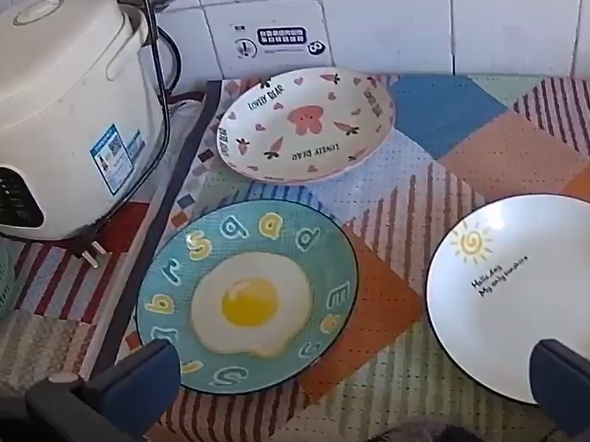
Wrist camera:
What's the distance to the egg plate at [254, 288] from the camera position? 49.1 centimetres
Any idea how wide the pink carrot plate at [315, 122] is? 20.2 centimetres
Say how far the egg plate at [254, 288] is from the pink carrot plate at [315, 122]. 23.4 centimetres
